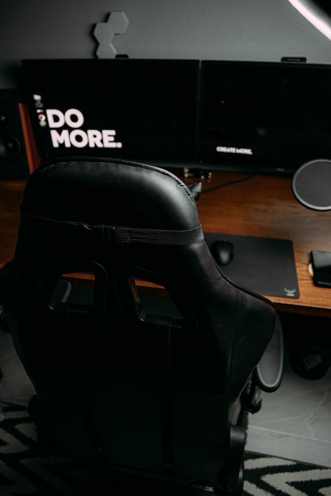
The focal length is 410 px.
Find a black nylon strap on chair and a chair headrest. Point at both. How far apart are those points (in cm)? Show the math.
Black nylon strap on chair: pixel (118, 232), depth ≈ 60.3 cm
Chair headrest: pixel (111, 194), depth ≈ 59.2 cm
Gap in the image plane ≈ 5.6 cm
Depth gap = 60.3 − 59.2 = 1.1 cm
Straight-line distance = √(gap in the image plane² + depth gap²) = √(5.6² + 1.1²) = 5.7 cm
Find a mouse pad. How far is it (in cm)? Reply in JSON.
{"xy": [261, 264], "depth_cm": 111.7}
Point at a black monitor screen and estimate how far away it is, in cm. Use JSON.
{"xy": [115, 108], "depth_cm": 147.9}
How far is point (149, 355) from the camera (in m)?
0.71
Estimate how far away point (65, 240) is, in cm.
63.4
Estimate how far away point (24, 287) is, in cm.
68.7
